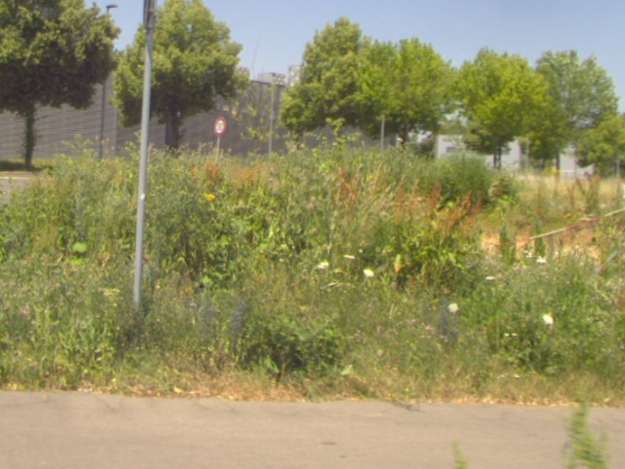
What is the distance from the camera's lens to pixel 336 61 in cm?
5761

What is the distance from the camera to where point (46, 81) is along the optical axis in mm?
38595

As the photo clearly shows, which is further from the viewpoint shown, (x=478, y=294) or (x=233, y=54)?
(x=233, y=54)

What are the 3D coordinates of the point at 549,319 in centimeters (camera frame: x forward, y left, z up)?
(791, -187, -64)

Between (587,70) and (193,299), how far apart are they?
239 feet

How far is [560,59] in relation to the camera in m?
76.1

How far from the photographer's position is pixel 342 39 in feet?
196

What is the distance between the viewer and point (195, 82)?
151 ft

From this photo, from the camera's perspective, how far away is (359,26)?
199 feet

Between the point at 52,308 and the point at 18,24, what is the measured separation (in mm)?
32362

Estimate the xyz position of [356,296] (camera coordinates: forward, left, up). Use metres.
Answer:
(8.59, -0.37, -0.55)

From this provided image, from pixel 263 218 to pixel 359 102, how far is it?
4856cm

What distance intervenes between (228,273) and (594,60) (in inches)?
2854

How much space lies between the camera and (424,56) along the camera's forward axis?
53836mm

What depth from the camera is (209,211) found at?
29.3 feet

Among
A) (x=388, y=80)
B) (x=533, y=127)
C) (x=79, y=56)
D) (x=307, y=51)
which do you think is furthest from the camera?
(x=533, y=127)

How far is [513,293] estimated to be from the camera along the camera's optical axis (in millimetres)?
9624

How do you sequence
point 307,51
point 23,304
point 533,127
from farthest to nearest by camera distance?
point 533,127, point 307,51, point 23,304

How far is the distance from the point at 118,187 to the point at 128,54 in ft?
111

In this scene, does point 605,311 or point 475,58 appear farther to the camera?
point 475,58

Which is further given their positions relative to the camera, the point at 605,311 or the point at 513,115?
the point at 513,115

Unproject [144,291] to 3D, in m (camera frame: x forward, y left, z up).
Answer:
(7.53, 1.44, -0.47)

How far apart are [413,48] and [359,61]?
397cm
